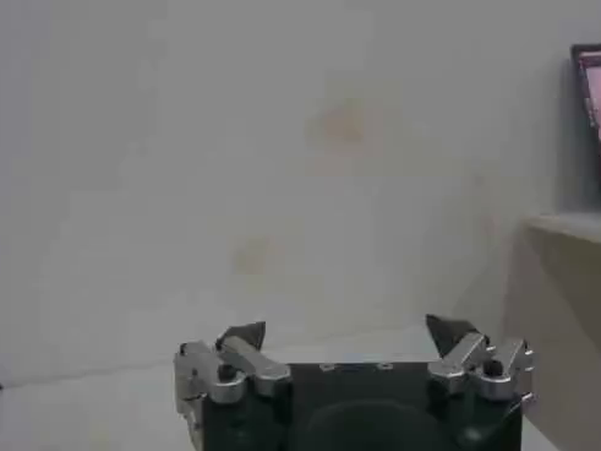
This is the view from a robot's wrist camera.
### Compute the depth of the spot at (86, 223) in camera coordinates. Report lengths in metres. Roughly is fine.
The camera is 0.55 metres from the spot at (86, 223).

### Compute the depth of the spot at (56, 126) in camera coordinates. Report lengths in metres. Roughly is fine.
The camera is 0.53 metres from the spot at (56, 126).

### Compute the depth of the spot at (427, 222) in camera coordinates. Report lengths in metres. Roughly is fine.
The camera is 0.60 metres from the spot at (427, 222).

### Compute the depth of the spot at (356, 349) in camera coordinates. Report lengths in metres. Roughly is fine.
The camera is 0.56 metres from the spot at (356, 349).

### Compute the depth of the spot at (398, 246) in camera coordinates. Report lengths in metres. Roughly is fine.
The camera is 0.60 metres from the spot at (398, 246).

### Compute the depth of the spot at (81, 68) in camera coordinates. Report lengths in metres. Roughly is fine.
The camera is 0.52 metres from the spot at (81, 68).

